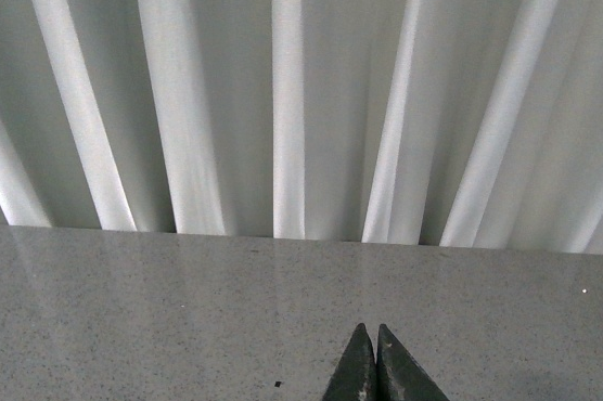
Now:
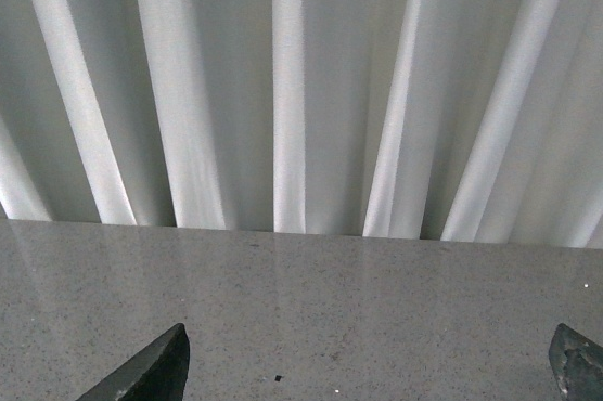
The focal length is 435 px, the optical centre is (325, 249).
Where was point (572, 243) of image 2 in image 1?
[570, 248]
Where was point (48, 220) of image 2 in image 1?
[48, 226]
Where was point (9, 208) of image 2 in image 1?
[9, 214]
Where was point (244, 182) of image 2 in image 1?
[244, 188]
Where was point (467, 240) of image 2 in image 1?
[466, 245]
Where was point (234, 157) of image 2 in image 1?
[234, 163]
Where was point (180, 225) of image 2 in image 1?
[180, 231]
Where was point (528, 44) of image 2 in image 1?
[526, 52]
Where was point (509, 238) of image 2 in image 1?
[507, 244]
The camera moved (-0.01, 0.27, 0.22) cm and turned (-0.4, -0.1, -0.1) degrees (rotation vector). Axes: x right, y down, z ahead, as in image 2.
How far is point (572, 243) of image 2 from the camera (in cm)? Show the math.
Same point in image 1: (570, 248)
Lens distortion: small
Without the rotation = (570, 248) rotated by (0.4, 0.1, 0.1) degrees = (571, 245)
Disparity in y = 245 − 243 = 2 px, too small to triangulate
Estimated depth ≈ 65.4 cm
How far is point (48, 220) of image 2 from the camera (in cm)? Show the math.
Same point in image 1: (48, 226)
Lens distortion: small
Without the rotation = (48, 226) rotated by (0.4, 0.1, 0.1) degrees = (49, 222)
Disparity in y = 222 − 220 = 2 px, too small to triangulate
Estimated depth ≈ 68.1 cm
